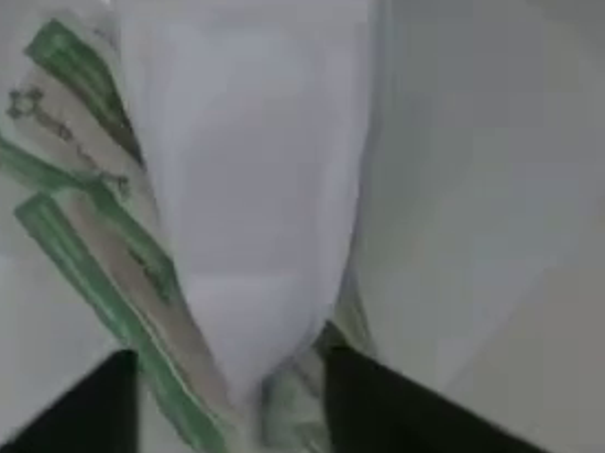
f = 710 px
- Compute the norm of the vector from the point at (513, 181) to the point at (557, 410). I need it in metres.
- ~0.055 m
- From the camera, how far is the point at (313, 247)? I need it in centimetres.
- The depth is 10.8 cm.
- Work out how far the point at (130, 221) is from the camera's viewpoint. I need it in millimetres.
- That's 123 mm.
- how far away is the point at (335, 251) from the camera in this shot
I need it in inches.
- Looks like 4.3 in.
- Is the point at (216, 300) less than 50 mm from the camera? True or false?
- false
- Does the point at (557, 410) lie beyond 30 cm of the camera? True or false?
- false
